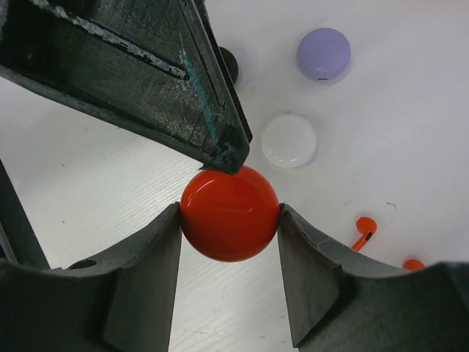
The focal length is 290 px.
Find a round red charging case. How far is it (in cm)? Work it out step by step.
Pixel: (229, 214)
Opposite edges: (181, 220), (279, 209)
Span in pixels = √((279 - 181)² + (220 - 209)²) = 99 px
Physical span ≈ 4.6 cm
Depth = focal length × physical span / span in pixels = 290 × 4.6 / 99 = 13.5 cm
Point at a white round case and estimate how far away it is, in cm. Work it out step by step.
Pixel: (289, 139)
Opposite edges: (261, 140), (316, 140)
Span in pixels = 316 - 261 = 55 px
Physical span ≈ 4.9 cm
Depth = focal length × physical span / span in pixels = 290 × 4.9 / 55 = 25.8 cm
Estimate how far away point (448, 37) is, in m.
0.264
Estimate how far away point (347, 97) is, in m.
0.268
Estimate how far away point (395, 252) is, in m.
0.243
